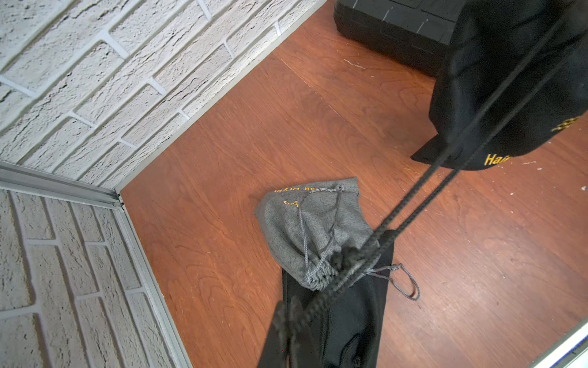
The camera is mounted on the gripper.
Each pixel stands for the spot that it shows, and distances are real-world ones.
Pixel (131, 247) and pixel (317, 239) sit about 19 inches from each other.
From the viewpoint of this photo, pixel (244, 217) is 17 inches away.
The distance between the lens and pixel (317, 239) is 9 inches.
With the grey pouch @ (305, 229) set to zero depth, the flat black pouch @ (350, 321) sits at 3 inches.
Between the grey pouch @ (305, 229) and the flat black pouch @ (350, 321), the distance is 7 inches.
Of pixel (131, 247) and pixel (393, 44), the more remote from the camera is pixel (131, 247).
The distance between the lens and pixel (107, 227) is 20 inches.
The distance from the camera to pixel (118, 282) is 17 inches.
